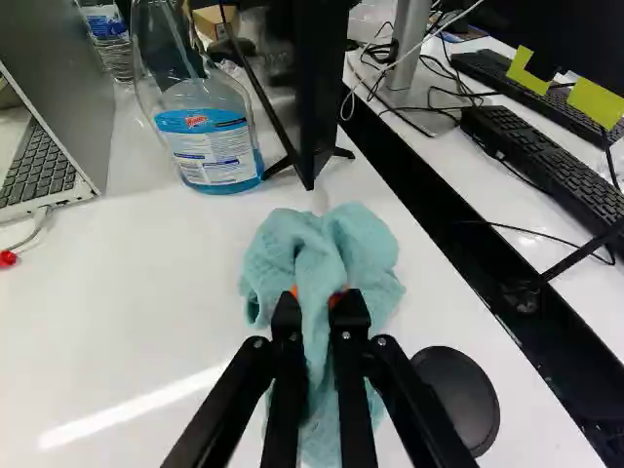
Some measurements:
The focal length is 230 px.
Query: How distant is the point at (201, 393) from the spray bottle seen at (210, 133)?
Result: 0.259 m.
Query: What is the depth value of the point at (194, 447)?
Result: 0.080 m.
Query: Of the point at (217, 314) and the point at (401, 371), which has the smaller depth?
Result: The point at (401, 371).
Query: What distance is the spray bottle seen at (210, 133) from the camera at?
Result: 0.253 m.
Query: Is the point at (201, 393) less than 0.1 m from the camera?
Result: No.
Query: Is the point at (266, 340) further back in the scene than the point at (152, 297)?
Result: No.
